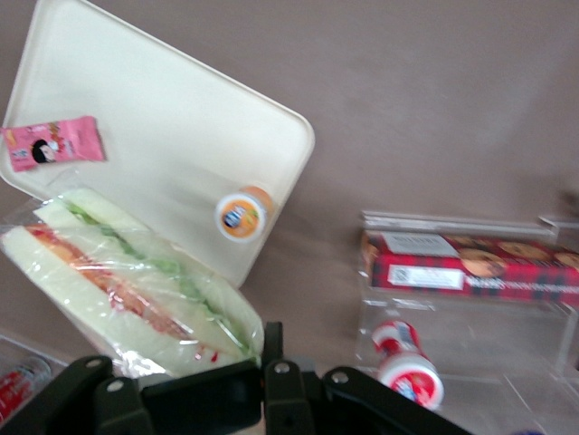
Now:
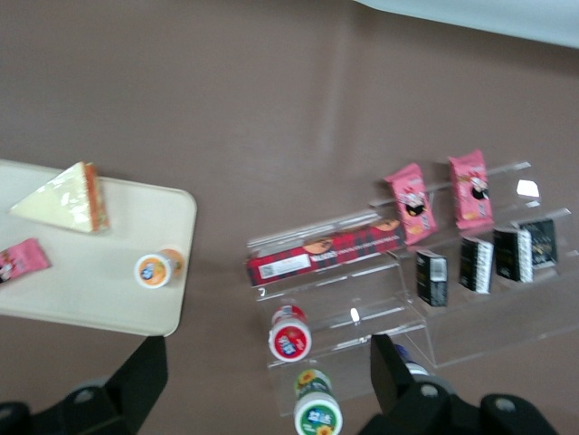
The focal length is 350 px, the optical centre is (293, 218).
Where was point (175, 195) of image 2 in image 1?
[290, 120]
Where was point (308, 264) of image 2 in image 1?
[458, 284]
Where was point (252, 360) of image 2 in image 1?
[314, 349]
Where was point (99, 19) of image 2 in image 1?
out of view
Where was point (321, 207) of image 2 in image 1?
[474, 200]
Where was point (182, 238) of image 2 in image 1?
[280, 180]
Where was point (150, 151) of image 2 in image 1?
[274, 46]
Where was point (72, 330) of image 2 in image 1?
hidden
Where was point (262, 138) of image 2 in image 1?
[435, 78]
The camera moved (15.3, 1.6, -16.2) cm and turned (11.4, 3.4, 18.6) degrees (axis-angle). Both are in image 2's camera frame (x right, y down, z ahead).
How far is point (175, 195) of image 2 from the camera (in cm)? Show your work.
Match in image 1: (290, 120)
Lens distortion: small
Without the rotation = (290, 120) rotated by (-11.4, -3.4, -18.6) degrees = (251, 200)
Shift in x = 251 - 175 = 76 px
Pixels from centre = 251 - 293 = -42 px
Depth = (focal length * move right - pixels from centre * move ahead) / shift = (350 * 15.3 - (-42) * (-16.2)) / 76 = (5355 - 680.4) / 76 = 4674.6 / 76 = 61.5 cm
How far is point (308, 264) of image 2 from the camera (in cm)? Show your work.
Match in image 1: (458, 284)
Lens distortion: small
Without the rotation = (458, 284) rotated by (-11.4, -3.4, -18.6) degrees = (464, 300)
Shift in x = 464 - 308 = 156 px
Pixels from centre = 464 - 293 = 171 px
Depth = (focal length * move right - pixels from centre * move ahead) / shift = (350 * 15.3 - 171 * (-16.2)) / 156 = (5355 - (-2770.2)) / 156 = 8125.2 / 156 = 52.1 cm
